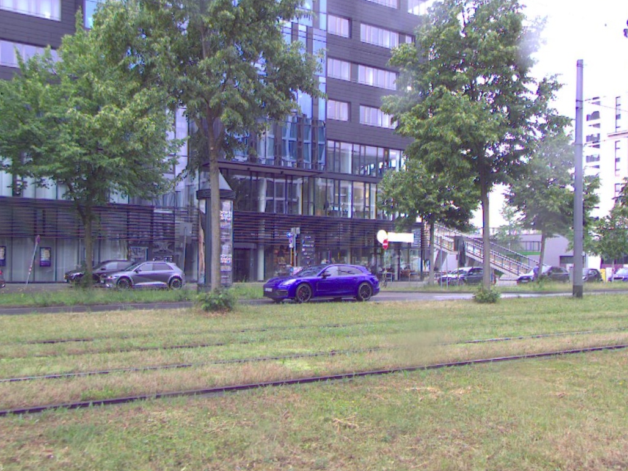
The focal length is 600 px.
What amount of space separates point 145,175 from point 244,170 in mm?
21686

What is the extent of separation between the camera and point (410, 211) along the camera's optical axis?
35453 mm

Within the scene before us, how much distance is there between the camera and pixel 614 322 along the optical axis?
13.1 meters

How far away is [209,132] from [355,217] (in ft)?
117

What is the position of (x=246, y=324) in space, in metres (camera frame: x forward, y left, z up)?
(12.12, 1.38, -1.73)

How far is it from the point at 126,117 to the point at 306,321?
589cm

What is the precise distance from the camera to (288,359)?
25.9 feet

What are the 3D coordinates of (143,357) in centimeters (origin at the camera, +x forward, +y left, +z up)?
(777, 226, -155)

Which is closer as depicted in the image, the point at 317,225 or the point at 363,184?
the point at 317,225

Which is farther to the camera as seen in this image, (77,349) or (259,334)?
(259,334)

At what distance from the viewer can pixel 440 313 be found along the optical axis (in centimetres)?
1506

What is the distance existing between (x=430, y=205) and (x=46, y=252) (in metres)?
23.1

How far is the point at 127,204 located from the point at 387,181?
16827 millimetres

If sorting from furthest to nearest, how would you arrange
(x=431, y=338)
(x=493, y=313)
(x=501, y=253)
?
(x=501, y=253) > (x=493, y=313) > (x=431, y=338)

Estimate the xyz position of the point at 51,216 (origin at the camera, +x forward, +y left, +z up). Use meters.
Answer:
(35.92, 16.27, 1.15)

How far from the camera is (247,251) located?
43.5 metres

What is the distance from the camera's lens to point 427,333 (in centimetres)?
1103

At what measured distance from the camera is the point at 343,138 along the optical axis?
49556 mm

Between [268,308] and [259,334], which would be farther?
[268,308]

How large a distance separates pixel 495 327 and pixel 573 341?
1904 mm

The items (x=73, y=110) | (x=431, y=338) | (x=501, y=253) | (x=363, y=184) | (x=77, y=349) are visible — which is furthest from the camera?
(x=501, y=253)

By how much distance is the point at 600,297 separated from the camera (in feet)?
72.2

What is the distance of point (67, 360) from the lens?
743 cm
